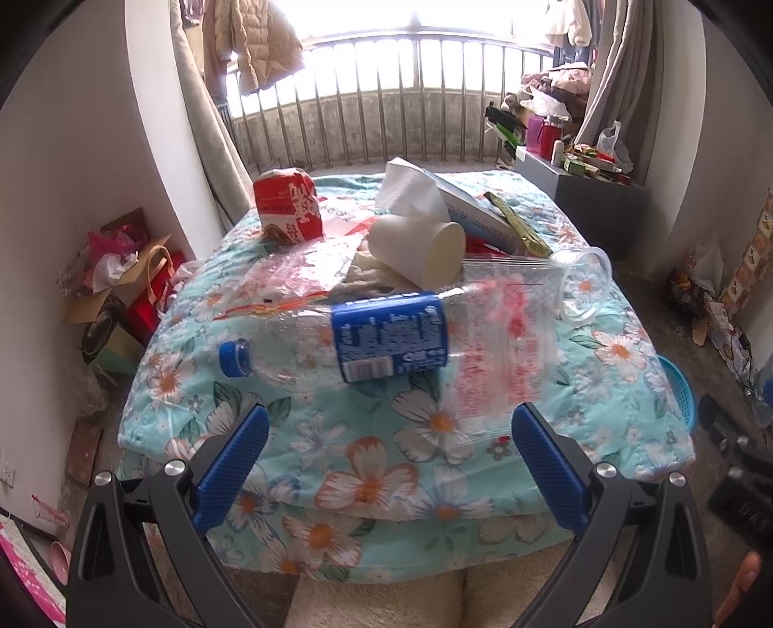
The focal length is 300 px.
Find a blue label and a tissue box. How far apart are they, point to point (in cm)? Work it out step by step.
Blue label: pixel (386, 339), depth ≈ 20.2 cm
Tissue box: pixel (463, 208), depth ≈ 28.5 cm
Gap in the image plane ≈ 15.3 cm
Depth gap = 28.5 − 20.2 = 8.3 cm
Straight-line distance = √(gap in the image plane² + depth gap²) = √(15.3² + 8.3²) = 17.4 cm
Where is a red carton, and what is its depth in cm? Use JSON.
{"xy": [288, 206], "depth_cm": 33.6}
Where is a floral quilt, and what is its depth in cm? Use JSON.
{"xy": [367, 463], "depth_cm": 19.8}
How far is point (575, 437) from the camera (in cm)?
19.0
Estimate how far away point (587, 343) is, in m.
0.251
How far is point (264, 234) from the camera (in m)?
0.425
